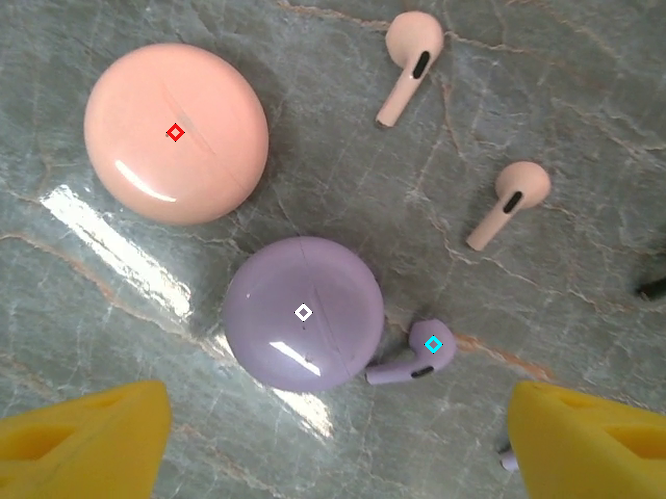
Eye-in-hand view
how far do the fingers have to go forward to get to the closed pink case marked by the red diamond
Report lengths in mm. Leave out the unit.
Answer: 42
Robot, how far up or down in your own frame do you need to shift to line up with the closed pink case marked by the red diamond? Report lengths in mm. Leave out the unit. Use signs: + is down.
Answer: -52
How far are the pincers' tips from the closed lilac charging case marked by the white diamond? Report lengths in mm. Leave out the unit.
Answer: 33
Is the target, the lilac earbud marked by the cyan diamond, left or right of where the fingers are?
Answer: right
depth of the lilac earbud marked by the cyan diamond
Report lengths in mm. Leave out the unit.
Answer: 134
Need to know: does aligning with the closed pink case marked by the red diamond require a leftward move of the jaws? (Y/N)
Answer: Y.
